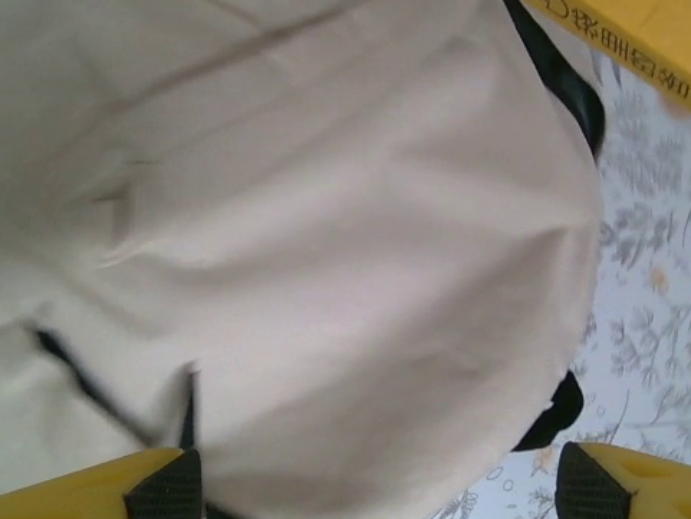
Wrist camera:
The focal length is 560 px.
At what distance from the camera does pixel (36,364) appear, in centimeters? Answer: ~20.3 centimeters
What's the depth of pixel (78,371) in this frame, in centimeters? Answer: ~20.3 centimeters
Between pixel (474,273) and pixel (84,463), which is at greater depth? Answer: pixel (474,273)
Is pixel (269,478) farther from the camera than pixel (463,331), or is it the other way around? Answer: pixel (463,331)
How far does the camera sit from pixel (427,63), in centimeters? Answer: ~26.5 centimeters
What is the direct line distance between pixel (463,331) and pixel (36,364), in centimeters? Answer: ~16.6 centimeters
